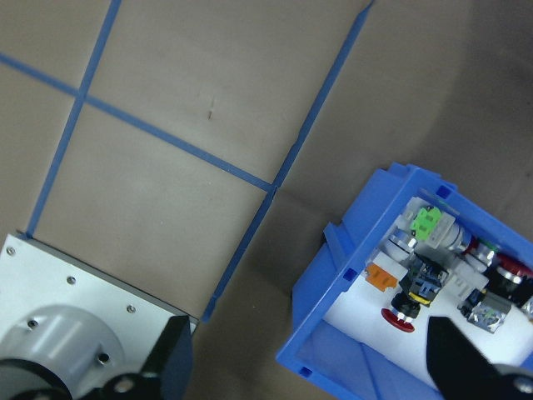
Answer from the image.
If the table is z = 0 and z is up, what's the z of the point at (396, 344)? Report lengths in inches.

~1.0 in

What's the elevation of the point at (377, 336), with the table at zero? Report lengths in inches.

~1.0 in

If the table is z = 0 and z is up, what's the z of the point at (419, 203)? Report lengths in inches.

~1.7 in

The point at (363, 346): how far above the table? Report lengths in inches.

~1.3 in

